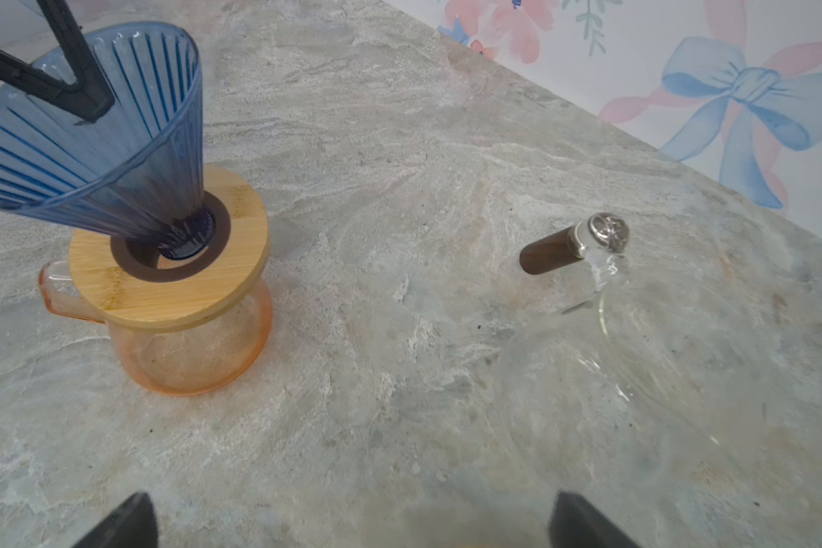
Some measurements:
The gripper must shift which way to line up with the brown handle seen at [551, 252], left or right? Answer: Right
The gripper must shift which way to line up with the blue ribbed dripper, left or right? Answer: Left
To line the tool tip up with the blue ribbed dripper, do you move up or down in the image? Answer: Up
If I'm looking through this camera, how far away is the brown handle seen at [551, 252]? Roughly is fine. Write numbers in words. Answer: Twenty-seven centimetres
